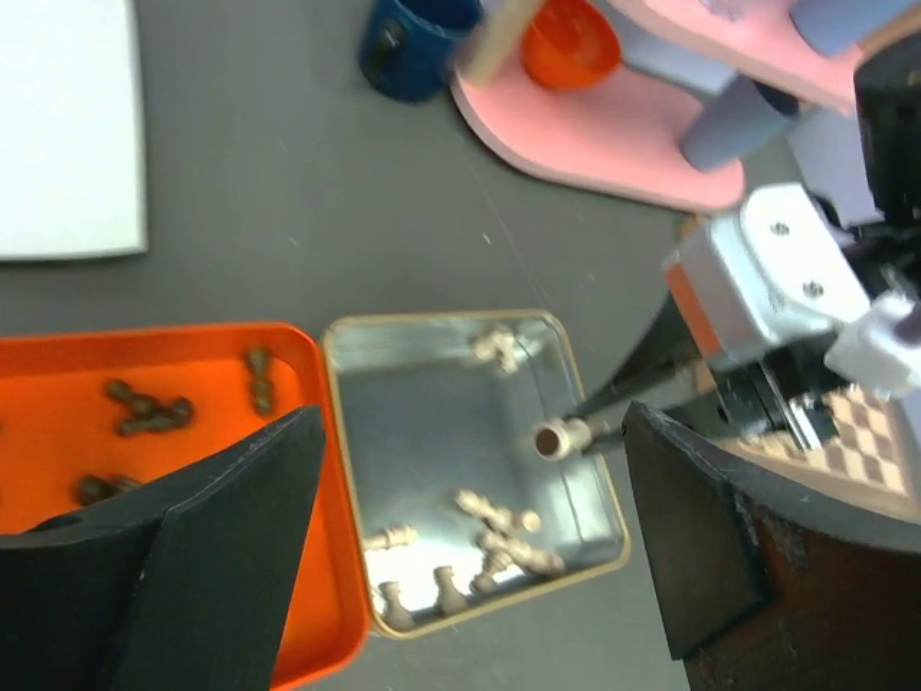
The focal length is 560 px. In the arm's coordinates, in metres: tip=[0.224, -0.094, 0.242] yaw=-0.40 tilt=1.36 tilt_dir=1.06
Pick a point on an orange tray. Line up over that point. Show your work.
Orange tray: at (59, 418)
Spot straight below the gripper: (296, 531)
Gap right in the picture: about -0.134 m
Gap up in the picture: about 0.049 m
Picture right, in the arm's axes = (cos(yaw), sin(yaw)) = (cos(-0.40), sin(-0.40)) = (0.921, -0.389)
Picture up, in the arm's axes = (-sin(yaw), cos(yaw)) = (0.389, 0.921)
Move = gap right * picture right + gap up * picture up = -0.134 * (0.921, -0.389) + 0.049 * (0.389, 0.921) = (-0.104, 0.097) m
Goal = tip + move = (0.224, -0.094) + (-0.104, 0.097) = (0.120, 0.003) m
Distance to move = sqrt((-0.104)^2 + 0.097^2) = 0.142 m
Lined up already (within 0.02 m)? 0.142 >= 0.02, so no
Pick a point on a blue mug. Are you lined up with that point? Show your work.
Blue mug: at (410, 42)
Spot straight below the gripper: (296, 531)
Gap right in the picture: about 0.024 m
Gap up in the picture: about 0.369 m
Picture right, in the arm's axes = (cos(yaw), sin(yaw)) = (cos(-0.40), sin(-0.40)) = (0.921, -0.389)
Picture up, in the arm's axes = (-sin(yaw), cos(yaw)) = (0.389, 0.921)
Move = gap right * picture right + gap up * picture up = 0.024 * (0.921, -0.389) + 0.369 * (0.389, 0.921) = (0.166, 0.331) m
Goal = tip + move = (0.224, -0.094) + (0.166, 0.331) = (0.390, 0.237) m
Distance to move = sqrt(0.166^2 + 0.331^2) = 0.370 m
Lined up (within 0.02 m)? 0.370 >= 0.02, so no
